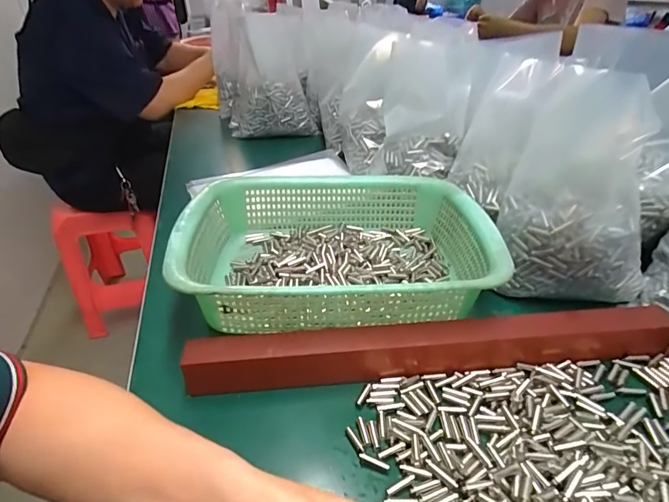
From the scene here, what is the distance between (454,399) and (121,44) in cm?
103.3

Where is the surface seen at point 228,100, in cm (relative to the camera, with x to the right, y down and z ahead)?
(-25.0, -35.7, 96.2)

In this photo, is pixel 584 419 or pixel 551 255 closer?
pixel 584 419

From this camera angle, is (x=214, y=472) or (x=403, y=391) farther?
(x=403, y=391)

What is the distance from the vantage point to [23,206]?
1.328 m

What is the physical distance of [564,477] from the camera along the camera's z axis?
0.823 ft

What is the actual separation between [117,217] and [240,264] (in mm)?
995

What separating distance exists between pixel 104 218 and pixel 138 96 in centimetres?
42.1

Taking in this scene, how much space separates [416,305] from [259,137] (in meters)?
0.622

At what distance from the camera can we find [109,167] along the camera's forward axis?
1186 mm

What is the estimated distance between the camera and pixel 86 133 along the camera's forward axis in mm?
1074

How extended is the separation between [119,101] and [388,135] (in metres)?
0.801

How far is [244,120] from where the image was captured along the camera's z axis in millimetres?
822

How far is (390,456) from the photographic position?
27.8 centimetres

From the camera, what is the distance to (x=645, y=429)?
11.40 inches

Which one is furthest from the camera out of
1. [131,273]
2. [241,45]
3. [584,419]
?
[131,273]

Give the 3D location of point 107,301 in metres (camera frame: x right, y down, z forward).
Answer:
(-0.802, 0.179, 1.433)

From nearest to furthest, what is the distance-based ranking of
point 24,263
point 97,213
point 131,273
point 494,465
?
1. point 494,465
2. point 97,213
3. point 24,263
4. point 131,273

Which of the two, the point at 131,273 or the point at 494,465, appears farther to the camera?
the point at 131,273

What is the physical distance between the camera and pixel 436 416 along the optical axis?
0.989 feet

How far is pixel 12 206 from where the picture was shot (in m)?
1.325

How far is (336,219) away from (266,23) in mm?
536

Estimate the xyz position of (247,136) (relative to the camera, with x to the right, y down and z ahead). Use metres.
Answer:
(-0.181, -0.240, 0.849)
